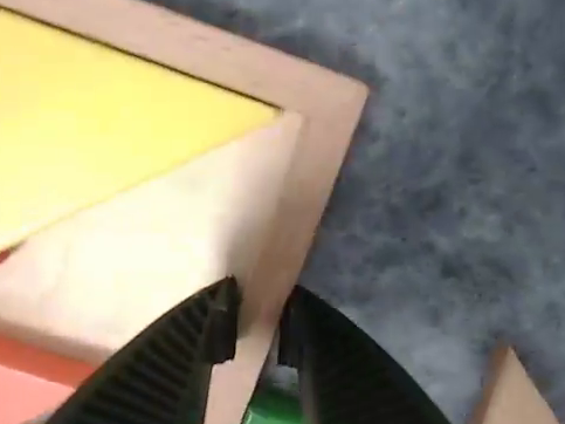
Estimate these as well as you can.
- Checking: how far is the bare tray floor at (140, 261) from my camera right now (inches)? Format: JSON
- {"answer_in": 4.8}
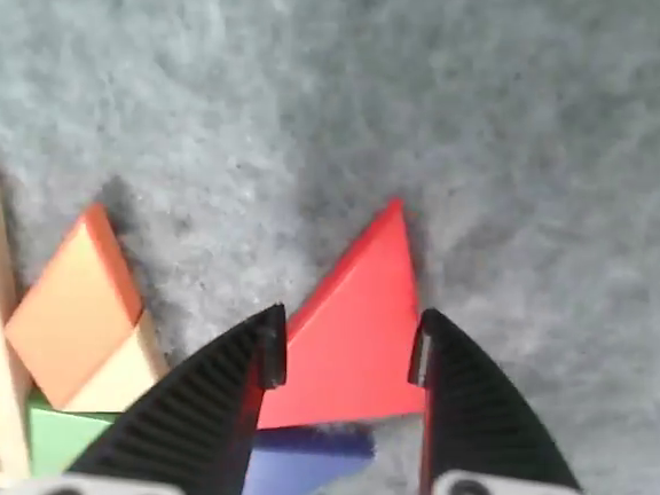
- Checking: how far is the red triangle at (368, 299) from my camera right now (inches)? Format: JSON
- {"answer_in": 4.8}
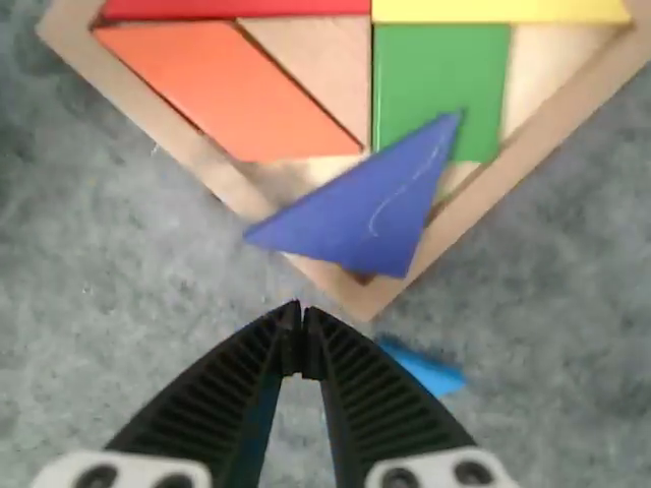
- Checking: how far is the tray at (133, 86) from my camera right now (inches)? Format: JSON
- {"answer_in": 4.8}
